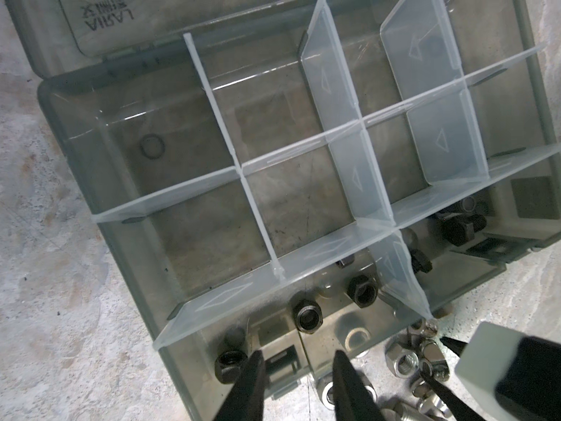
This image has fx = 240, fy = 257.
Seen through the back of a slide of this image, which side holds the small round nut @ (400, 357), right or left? left
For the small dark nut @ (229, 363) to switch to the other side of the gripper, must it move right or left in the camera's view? right
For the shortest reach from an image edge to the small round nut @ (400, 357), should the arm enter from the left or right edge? right
